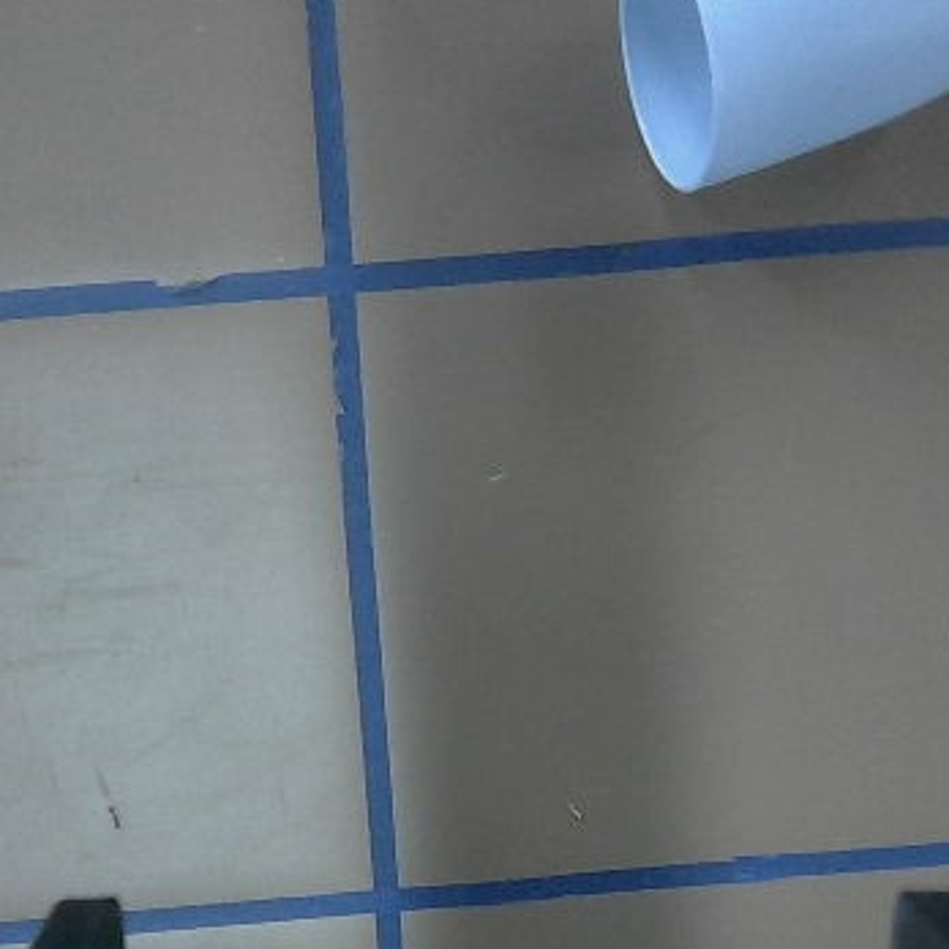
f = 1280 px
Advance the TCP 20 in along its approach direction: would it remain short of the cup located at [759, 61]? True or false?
False
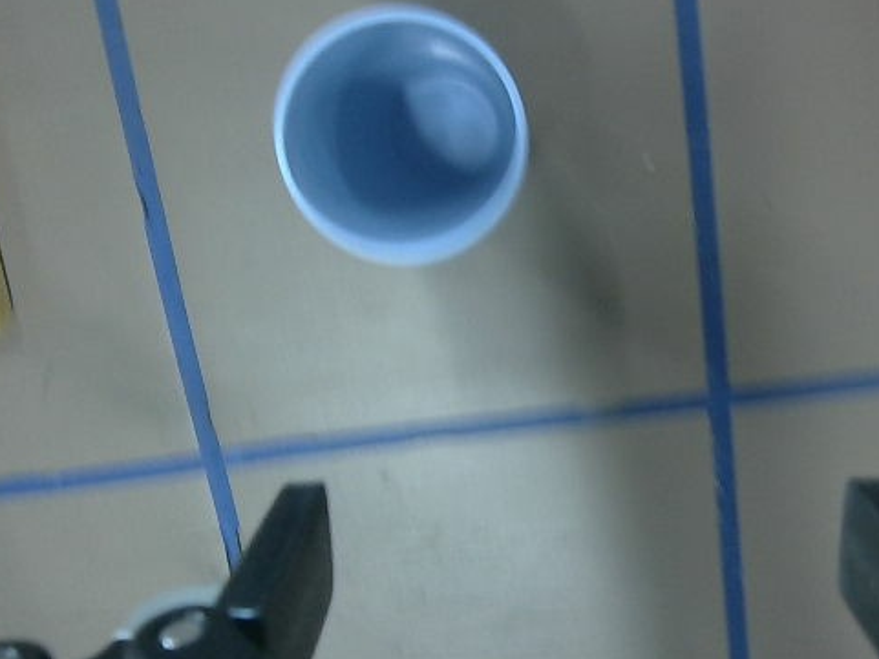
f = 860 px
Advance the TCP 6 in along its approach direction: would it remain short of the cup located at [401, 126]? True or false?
True
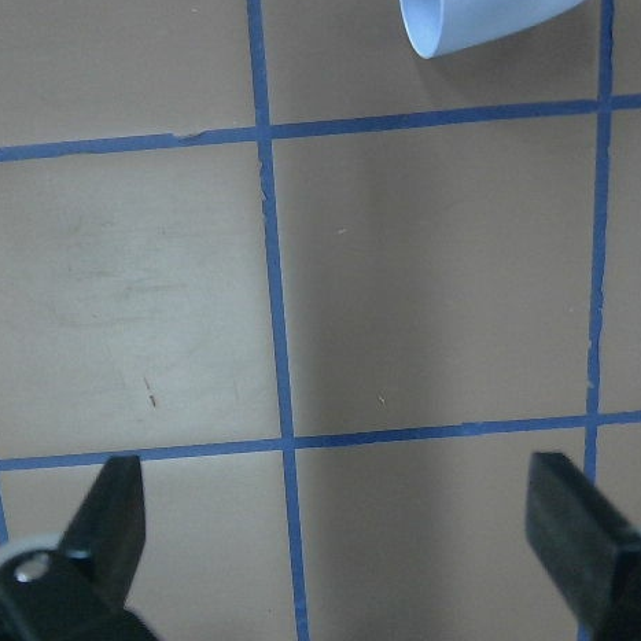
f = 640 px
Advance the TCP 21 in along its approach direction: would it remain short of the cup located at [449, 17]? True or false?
False
